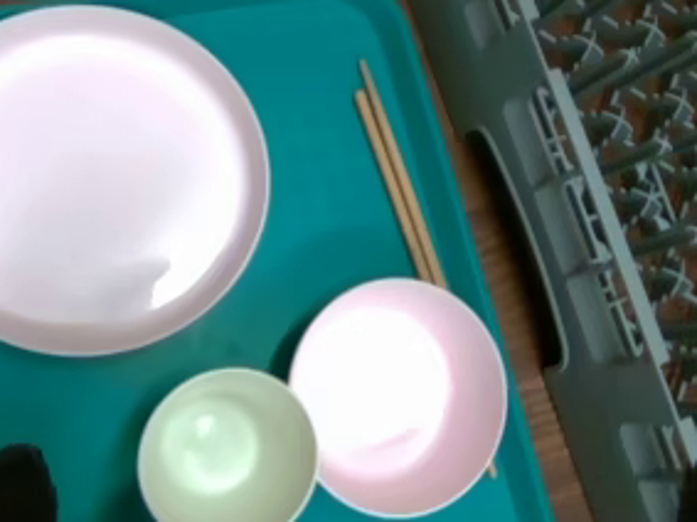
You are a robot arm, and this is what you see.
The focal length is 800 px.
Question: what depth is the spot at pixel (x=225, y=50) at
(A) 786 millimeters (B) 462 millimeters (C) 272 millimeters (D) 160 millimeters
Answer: B

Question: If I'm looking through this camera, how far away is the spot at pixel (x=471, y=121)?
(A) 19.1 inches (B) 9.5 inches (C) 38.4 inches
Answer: A

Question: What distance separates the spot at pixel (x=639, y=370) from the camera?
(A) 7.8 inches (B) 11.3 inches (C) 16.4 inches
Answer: C

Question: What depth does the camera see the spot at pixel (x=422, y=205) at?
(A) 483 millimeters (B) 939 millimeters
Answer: A

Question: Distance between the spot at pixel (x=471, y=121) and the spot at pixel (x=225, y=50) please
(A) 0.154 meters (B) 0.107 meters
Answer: A

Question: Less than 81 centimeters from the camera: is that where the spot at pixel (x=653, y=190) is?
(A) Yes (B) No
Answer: A

